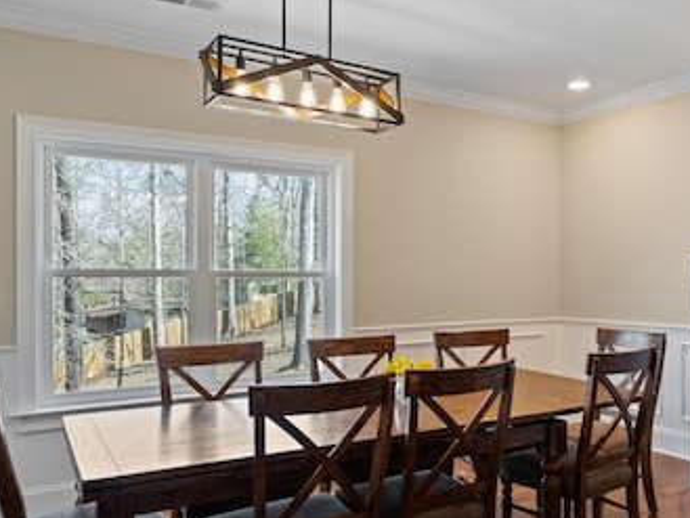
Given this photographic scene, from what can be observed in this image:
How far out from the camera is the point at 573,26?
3.74 m

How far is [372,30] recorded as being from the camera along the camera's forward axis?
13.0 feet

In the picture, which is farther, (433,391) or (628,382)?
(628,382)

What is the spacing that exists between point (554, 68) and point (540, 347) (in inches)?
91.5

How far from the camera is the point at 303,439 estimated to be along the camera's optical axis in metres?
2.13

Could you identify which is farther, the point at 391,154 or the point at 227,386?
the point at 391,154

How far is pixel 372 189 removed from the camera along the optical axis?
4.89 meters

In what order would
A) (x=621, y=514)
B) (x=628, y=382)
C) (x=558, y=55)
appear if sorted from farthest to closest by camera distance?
1. (x=558, y=55)
2. (x=621, y=514)
3. (x=628, y=382)

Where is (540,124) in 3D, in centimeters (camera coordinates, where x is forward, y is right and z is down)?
(562, 167, -115)

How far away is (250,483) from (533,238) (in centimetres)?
390

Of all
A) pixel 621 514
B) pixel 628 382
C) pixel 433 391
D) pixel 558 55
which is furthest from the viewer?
pixel 558 55

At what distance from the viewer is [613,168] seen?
5.17 meters

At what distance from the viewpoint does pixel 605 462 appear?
2.93 meters

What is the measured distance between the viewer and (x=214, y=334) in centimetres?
443

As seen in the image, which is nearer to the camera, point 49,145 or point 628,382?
point 628,382

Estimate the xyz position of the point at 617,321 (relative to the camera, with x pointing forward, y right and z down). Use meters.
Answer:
(5.09, 2.16, 0.50)

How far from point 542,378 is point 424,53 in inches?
85.9

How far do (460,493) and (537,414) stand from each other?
1.63 ft

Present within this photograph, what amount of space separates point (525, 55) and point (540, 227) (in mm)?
1761

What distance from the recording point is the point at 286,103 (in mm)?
2687

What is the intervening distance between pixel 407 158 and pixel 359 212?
59 centimetres

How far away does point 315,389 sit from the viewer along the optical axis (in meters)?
2.14

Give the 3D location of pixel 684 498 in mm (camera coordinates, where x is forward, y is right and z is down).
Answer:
(3768, 2026, 1430)
